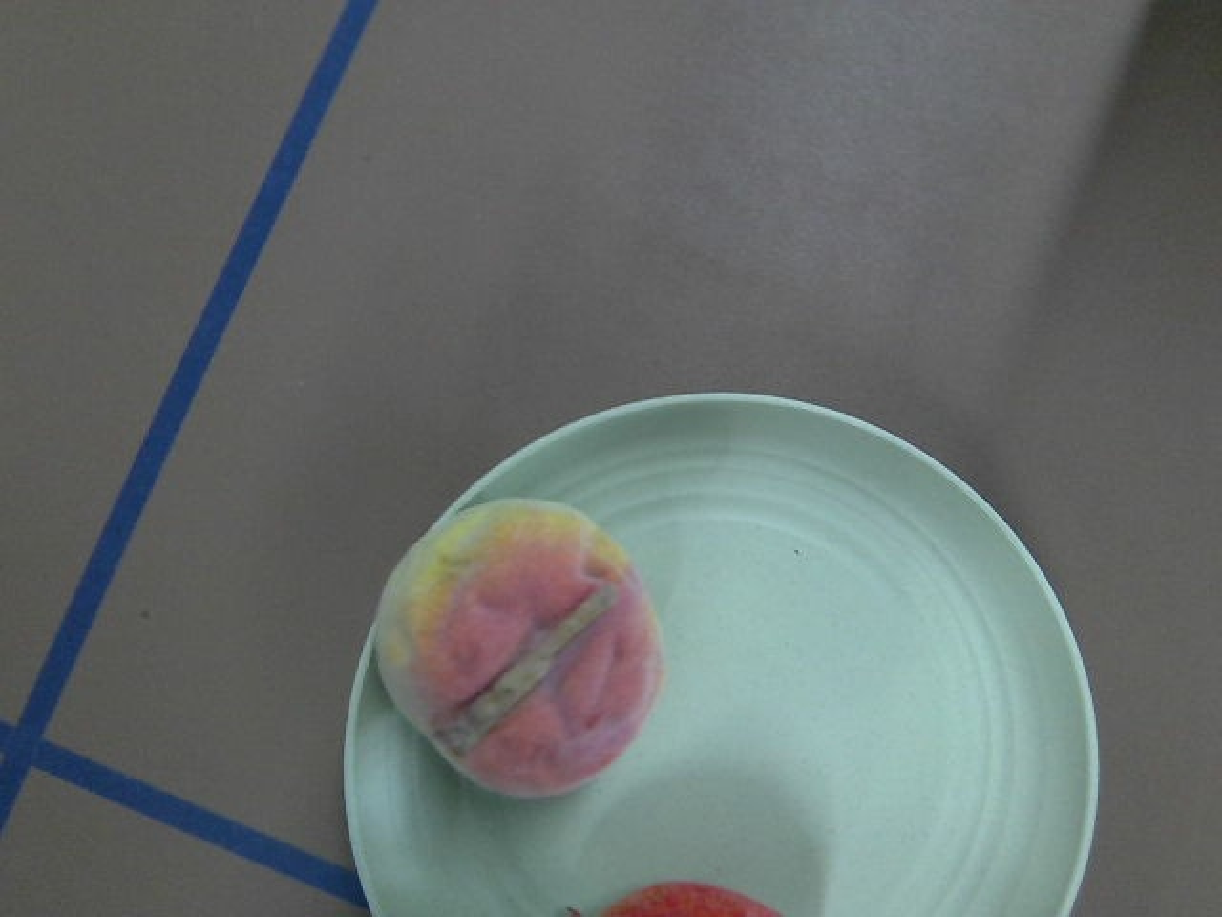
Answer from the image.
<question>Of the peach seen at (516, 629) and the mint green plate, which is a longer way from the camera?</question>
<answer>the mint green plate</answer>
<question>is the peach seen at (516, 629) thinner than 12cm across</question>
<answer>yes</answer>
